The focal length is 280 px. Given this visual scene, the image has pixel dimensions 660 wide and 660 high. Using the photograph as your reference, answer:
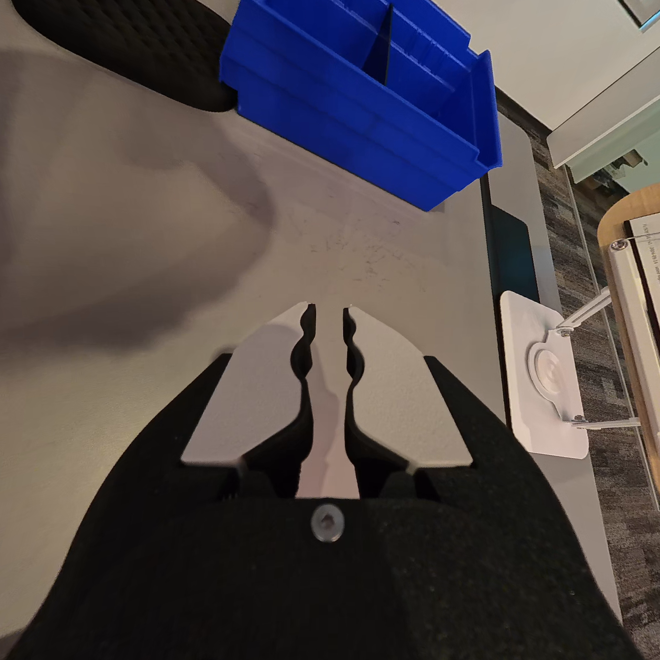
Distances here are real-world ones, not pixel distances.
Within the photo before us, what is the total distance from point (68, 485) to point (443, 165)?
431mm

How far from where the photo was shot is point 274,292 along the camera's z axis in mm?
262

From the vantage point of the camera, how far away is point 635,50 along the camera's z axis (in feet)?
6.87

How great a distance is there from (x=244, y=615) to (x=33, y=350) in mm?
231

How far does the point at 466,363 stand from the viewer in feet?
1.14

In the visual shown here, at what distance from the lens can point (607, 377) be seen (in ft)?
6.41

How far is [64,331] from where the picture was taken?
0.19m

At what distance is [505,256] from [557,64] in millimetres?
3058

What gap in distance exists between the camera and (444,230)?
39.9 centimetres

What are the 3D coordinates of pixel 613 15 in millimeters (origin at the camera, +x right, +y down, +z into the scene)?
(1983, -2200, 1936)

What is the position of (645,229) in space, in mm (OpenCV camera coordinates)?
(323, -103, 284)

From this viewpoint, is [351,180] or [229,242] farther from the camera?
[351,180]

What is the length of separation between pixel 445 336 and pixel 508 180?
388mm

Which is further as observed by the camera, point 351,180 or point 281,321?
point 351,180

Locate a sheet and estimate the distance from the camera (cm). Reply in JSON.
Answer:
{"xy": [646, 246], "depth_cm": 27.8}

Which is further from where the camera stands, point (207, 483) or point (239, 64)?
point (239, 64)

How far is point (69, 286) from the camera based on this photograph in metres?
0.20

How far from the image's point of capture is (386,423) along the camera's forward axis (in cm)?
7.1
